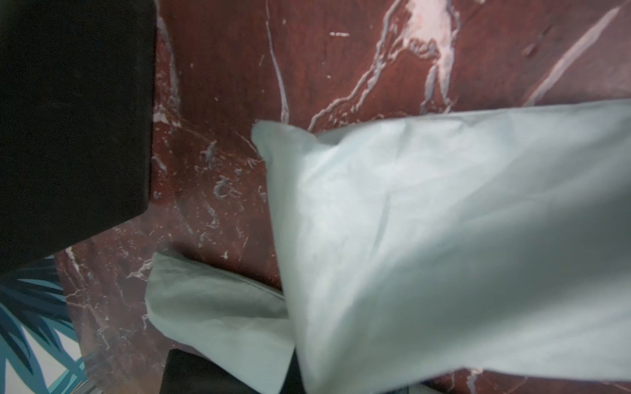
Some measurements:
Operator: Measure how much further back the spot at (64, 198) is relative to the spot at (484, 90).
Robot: 2.6 cm
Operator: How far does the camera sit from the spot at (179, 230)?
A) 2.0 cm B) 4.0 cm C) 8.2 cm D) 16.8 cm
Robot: D
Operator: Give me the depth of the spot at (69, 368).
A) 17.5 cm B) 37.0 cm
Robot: B
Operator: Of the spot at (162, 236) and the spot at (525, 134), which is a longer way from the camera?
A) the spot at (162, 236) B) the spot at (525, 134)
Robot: A
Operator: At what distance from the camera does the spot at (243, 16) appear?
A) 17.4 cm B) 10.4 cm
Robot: B
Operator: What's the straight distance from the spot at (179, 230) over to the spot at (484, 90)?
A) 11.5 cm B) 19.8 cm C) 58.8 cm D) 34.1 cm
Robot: B
